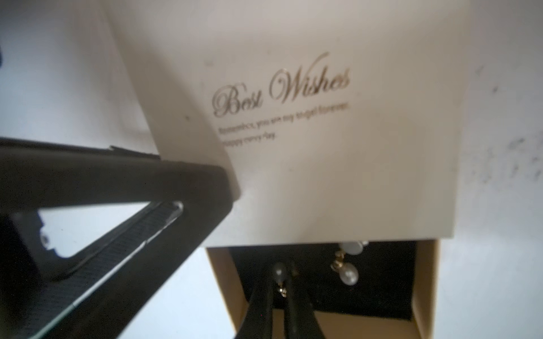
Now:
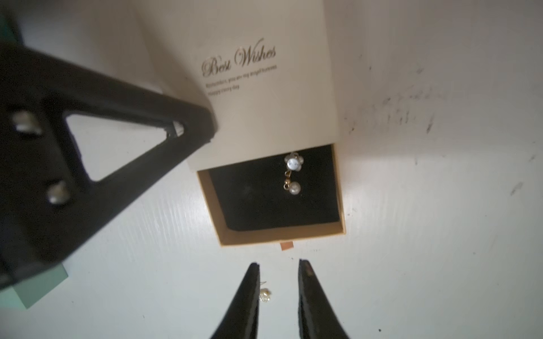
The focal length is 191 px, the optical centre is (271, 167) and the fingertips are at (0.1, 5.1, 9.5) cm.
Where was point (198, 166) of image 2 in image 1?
[208, 242]
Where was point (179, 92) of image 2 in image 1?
[176, 139]
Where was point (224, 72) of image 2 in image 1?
[251, 111]
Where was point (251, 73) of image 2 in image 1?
[299, 114]
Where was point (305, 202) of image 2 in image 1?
[363, 290]
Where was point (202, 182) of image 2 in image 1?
[213, 262]
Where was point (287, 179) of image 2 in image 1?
[337, 260]
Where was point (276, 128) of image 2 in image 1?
[339, 203]
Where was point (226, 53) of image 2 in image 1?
[255, 78]
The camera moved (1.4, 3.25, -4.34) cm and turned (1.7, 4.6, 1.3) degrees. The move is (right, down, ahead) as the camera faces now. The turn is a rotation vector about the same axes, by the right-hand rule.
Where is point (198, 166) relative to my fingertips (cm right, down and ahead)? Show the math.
In image 1: (208, 242)
Lens distortion: small
Corrected for the turn = (208, 242) rotated by (-1.7, -4.6, -1.3) degrees = (191, 253)
Parallax in y = 253 - 166 = 87 px
Pixels from centre = 253 - 167 = 86 px
Depth = (focal length · move down - pixels from centre · move ahead) / parallax = (191 · 3.25 - 86 · (-4.34)) / 87 = (620.75 - (-373.24)) / 87 = 993.99 / 87 = 11.4 cm
Right of the camera = (x - centre x) · depth / focal length = (198 - 271) · 11.4 / 191 = -4.4 cm
Down from the camera = (y - centre y) · depth / focal length = (166 - 167) · 11.4 / 191 = -0.1 cm
Offset = (right, down, depth) - fingertips = (-4.4, -0.1, 11.4) - (0.1, 5.1, 9.5) = (-4.5, -5.2, 1.9) cm
Between the fingers? no
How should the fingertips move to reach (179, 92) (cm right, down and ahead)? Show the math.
In image 1: (176, 139)
Lens distortion: small
Corrected for the turn = (176, 139) rotated by (-1.7, -4.6, -1.3) degrees = (156, 146)
Parallax in y = 146 - 92 = 54 px
Pixels from centre = 146 - 167 = -21 px
Depth = (focal length · move down - pixels from centre · move ahead) / parallax = (191 · 3.25 - (-21) · (-4.34)) / 54 = (620.75 - 91.14) / 54 = 529.61 / 54 = 9.8 cm
Right of the camera ≈ -4.8 cm
Down from the camera ≈ -3.6 cm
Offset = (right, down, depth) - fingertips = (-4.8, -3.6, 9.8) - (0.1, 5.1, 9.5) = (-4.9, -8.7, 0.3) cm
Between the fingers? no
